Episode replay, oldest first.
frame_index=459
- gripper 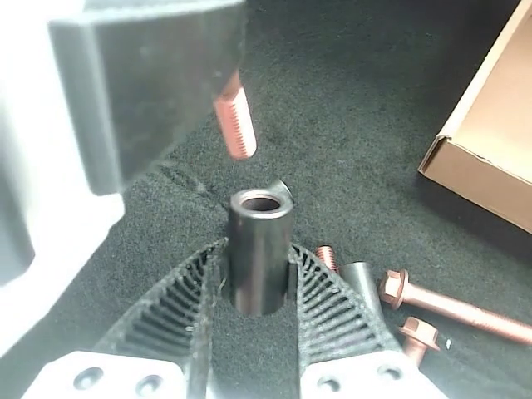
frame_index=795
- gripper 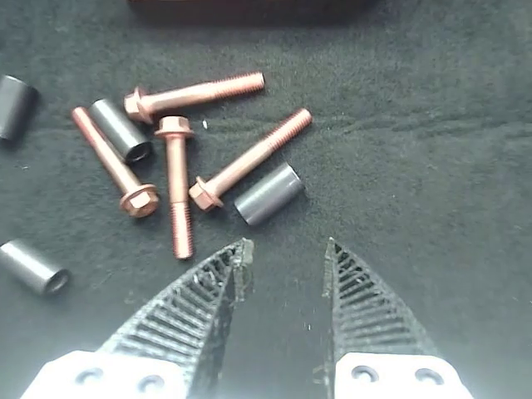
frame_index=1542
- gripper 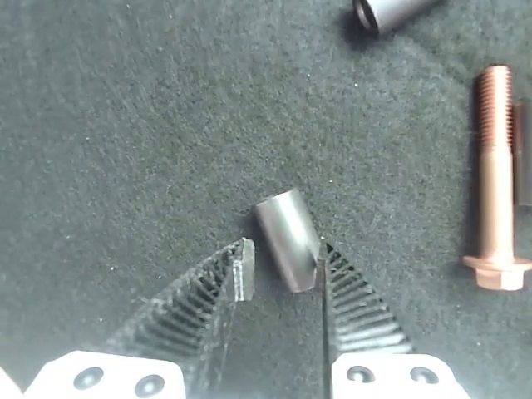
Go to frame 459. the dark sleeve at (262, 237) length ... 4.0 cm
